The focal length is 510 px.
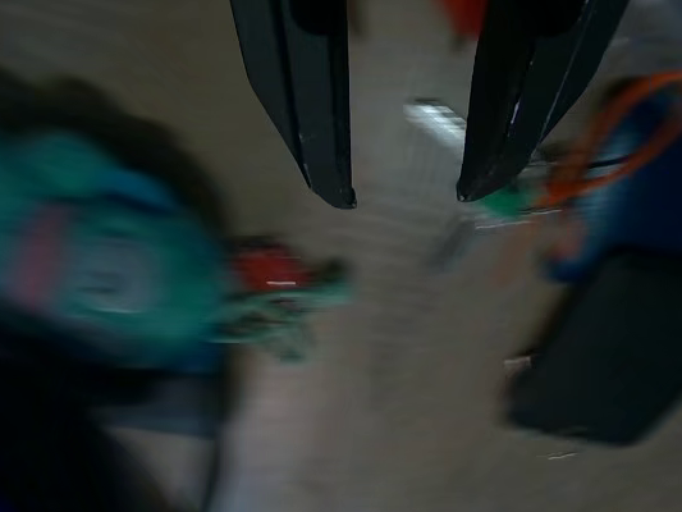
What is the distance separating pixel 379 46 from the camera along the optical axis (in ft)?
0.47

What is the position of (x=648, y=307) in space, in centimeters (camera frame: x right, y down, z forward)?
(10.7, 1.8, 17.4)

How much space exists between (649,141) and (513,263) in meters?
0.06

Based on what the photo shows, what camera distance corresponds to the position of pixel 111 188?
15.2cm

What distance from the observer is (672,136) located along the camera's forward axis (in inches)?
5.68

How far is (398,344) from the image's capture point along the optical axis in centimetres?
20.8

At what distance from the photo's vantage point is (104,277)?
0.510 ft

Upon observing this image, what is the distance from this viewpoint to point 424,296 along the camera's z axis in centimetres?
19.2

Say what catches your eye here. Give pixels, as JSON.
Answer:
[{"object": "orange ring", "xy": [618, 141]}]

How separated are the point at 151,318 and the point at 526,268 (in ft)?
0.42

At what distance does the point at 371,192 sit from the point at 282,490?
0.609 ft

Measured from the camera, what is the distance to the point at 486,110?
0.09 m

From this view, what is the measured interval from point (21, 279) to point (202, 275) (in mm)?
52

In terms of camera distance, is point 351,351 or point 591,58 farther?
point 351,351

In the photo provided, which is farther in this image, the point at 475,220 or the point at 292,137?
the point at 475,220

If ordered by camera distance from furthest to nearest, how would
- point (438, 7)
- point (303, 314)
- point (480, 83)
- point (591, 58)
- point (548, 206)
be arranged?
point (303, 314) → point (548, 206) → point (438, 7) → point (480, 83) → point (591, 58)

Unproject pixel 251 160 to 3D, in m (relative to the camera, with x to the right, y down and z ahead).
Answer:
(-0.029, -0.031, 0.168)

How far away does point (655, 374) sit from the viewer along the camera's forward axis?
0.20 m
